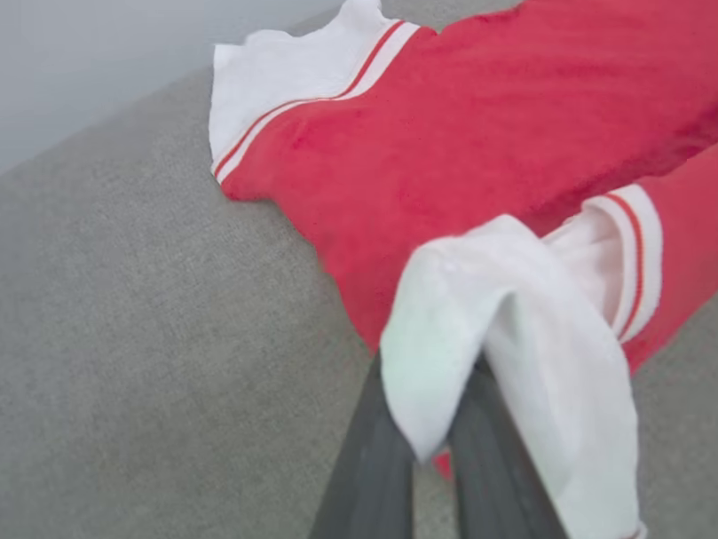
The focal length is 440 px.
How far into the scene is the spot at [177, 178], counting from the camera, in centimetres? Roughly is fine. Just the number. 28
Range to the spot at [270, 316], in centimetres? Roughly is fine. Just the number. 24
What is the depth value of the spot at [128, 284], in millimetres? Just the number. 261
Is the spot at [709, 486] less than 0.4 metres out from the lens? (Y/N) Y
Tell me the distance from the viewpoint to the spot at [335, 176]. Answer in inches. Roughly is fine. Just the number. 10
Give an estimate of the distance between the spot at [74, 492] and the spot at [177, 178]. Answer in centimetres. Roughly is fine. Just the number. 17
